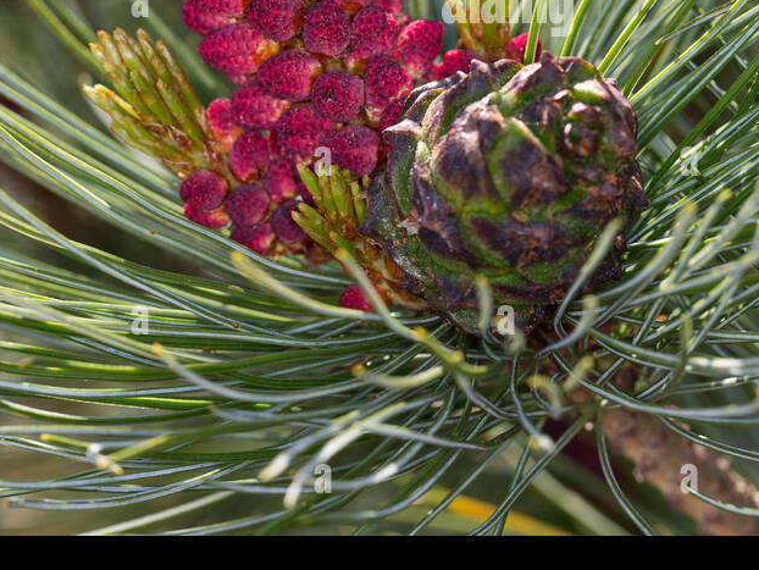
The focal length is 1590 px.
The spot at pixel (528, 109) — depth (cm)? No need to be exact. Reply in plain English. In this image, the depth of the spot at pixel (528, 109) is roughly 24 cm.
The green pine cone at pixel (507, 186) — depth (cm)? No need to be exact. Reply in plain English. In this image, the depth of the green pine cone at pixel (507, 186) is roughly 24 cm.
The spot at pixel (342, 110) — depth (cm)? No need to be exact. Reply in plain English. In this image, the depth of the spot at pixel (342, 110) is roughly 26 cm.
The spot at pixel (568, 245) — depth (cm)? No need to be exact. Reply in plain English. In this image, the depth of the spot at pixel (568, 245) is roughly 24 cm.
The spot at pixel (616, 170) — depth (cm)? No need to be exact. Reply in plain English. In this image, the depth of the spot at pixel (616, 170) is roughly 24 cm.
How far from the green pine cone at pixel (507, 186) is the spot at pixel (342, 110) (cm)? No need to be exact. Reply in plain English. The distance of the spot at pixel (342, 110) from the green pine cone at pixel (507, 186) is about 4 cm.
